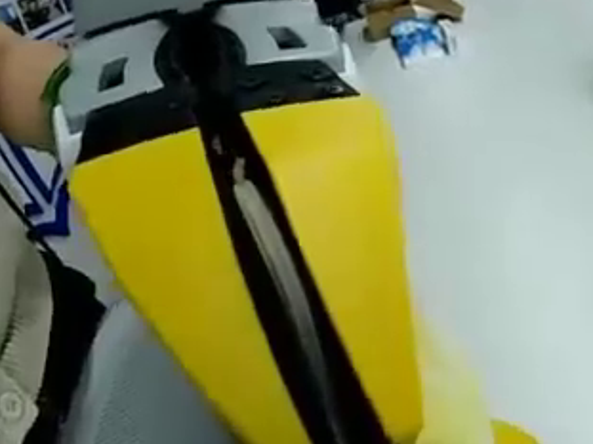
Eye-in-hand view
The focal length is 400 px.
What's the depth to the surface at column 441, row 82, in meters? 0.770
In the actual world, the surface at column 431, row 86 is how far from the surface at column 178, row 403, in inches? 29.0
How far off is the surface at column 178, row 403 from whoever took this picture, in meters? 0.318
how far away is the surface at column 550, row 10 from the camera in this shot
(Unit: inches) 37.8
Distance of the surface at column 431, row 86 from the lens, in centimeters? 76.9
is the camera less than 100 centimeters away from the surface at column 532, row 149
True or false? true
